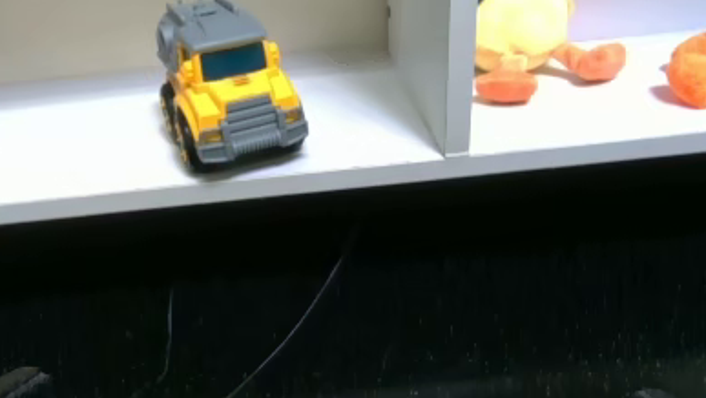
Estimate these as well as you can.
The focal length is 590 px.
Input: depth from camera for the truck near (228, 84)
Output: 11.1 inches
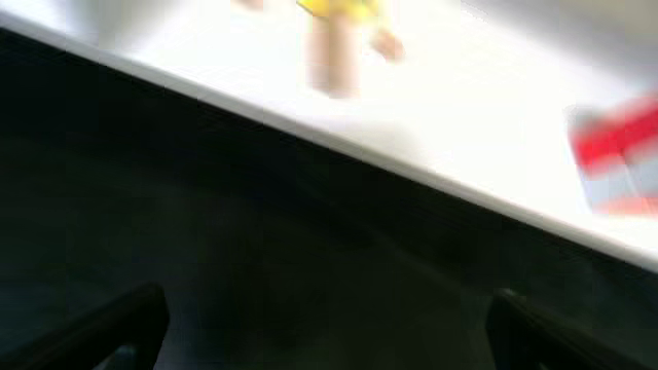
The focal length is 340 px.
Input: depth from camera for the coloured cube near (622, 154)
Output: 7.1 inches
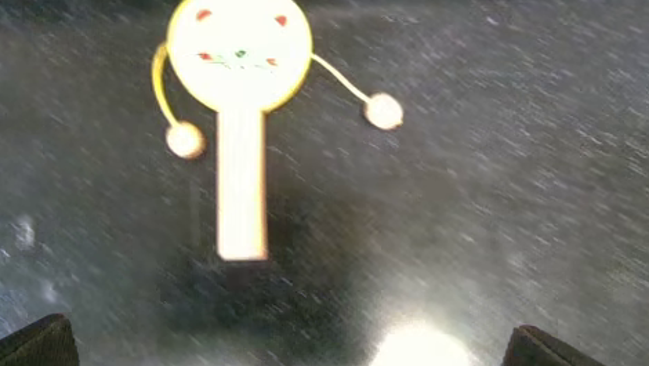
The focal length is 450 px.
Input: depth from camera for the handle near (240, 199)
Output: 6.2 inches
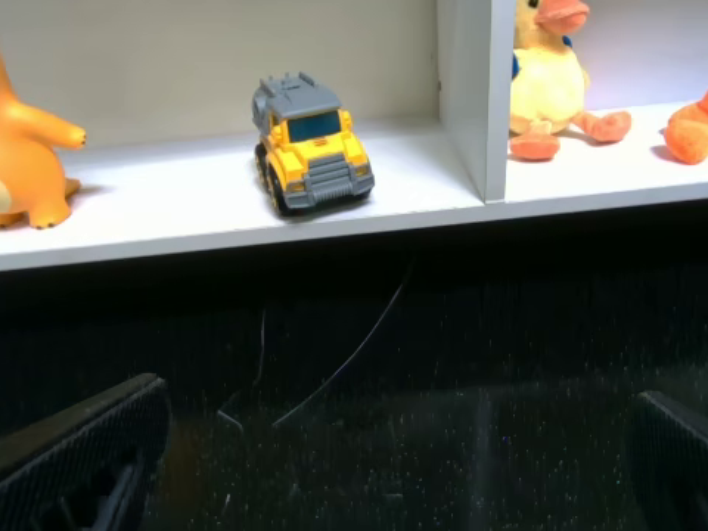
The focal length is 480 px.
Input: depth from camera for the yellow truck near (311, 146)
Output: 11.2 inches
